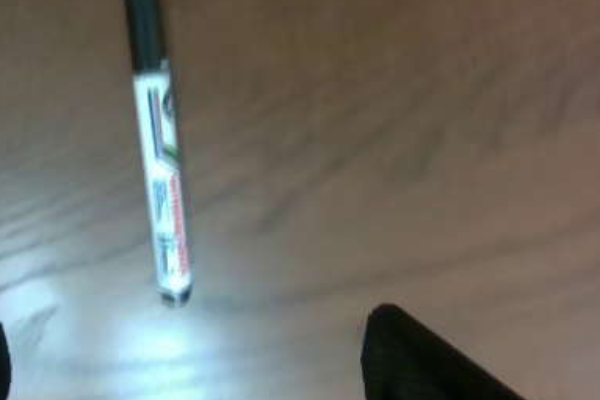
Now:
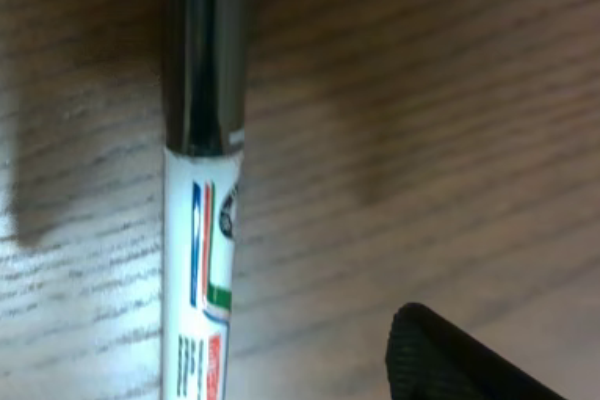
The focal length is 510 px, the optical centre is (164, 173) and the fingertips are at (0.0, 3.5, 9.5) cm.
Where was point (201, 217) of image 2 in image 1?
[153, 107]
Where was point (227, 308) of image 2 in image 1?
[177, 159]
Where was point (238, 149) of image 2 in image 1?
[166, 70]
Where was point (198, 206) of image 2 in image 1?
[150, 101]
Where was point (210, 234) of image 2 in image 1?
[159, 115]
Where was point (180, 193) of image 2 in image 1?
[142, 96]
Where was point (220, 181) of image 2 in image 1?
[160, 86]
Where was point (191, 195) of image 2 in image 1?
[147, 96]
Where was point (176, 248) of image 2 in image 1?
[143, 128]
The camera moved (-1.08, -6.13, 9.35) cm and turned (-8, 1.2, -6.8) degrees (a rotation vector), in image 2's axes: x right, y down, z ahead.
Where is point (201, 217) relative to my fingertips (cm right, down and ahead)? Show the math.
Match in image 1: (153, 107)
Lens distortion: small
Without the rotation = (153, 107) rotated by (8, -1.2, 6.8) degrees = (154, 31)
Disparity in y = 31 - 217 = -186 px
Pixels from centre = 31 - 173 = -142 px
Depth = (focal length · move down - pixels from centre · move ahead) / disparity = (510 · (-6.13) - (-142) · 9.35) / (-186) = (-3126.3 - (-1327.7)) / (-186) = -1798.6 / (-186) = 9.7 cm
Right of the camera = (x - centre x) · depth / focal length = (201 - 164) · 9.7 / 510 = 0.7 cm
Down from the camera = (y - centre y) · depth / focal length = (217 - 173) · 9.7 / 510 = 0.8 cm
From the fingertips = (right, down, depth) - fingertips = (0.7, 0.8, 9.7) - (0.0, 3.5, 9.5) = (0.7, -2.7, 0.2) cm
Would closing now pinch that exact spot? no
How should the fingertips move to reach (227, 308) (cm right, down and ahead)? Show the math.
Match in image 1: (177, 159)
Lens distortion: small
Without the rotation = (177, 159) rotated by (8, -1.2, 6.8) degrees = (172, 88)
Disparity in y = 88 - 308 = -220 px
Pixels from centre = 88 - 173 = -85 px
Depth = (focal length · move down - pixels from centre · move ahead) / disparity = (510 · (-6.13) - (-85) · 9.35) / (-220) = (-3126.3 - (-794.75)) / (-220) = -2331.55 / (-220) = 10.6 cm
Right of the camera = (x - centre x) · depth / focal length = (227 - 164) · 10.6 / 510 = 1.3 cm
Down from the camera = (y - centre y) · depth / focal length = (308 - 173) · 10.6 / 510 = 2.8 cm
From the fingertips = (right, down, depth) - fingertips = (1.3, 2.8, 10.6) - (0.0, 3.5, 9.5) = (1.3, -0.7, 1.1) cm
Would closing now pinch that exact spot? maybe
